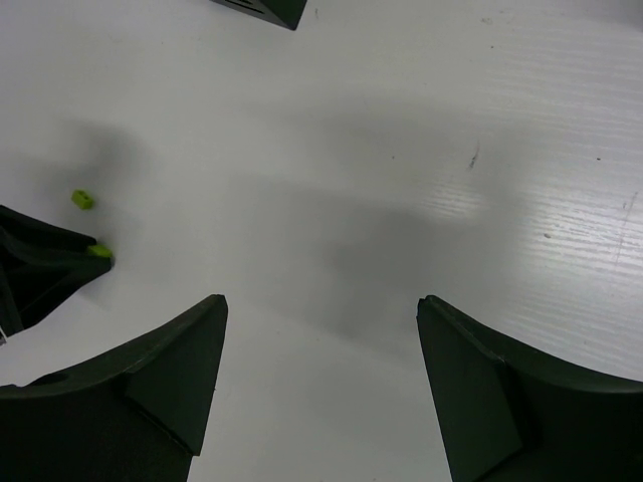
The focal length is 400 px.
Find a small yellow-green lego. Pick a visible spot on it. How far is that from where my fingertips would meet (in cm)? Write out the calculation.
Where the fingertips would meet: at (321, 303), depth ~ 14.9 cm
Small yellow-green lego: at (81, 198), depth ~ 33.6 cm
Forward = object depth - fingertip depth = 33.6 - 14.9 = 18.7 cm
Right of the fingertips ~ -20.9 cm
Down from the fingertips ~ -6.2 cm
Straight-line distance = sqrt(forward**2 + right**2 + down**2) = sqrt(18.7**2 + (-20.9)**2 + (-6.2)**2) = 28.7 cm
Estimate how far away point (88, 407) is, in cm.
6.2
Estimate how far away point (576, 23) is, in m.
0.197
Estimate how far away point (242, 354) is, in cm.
29.9
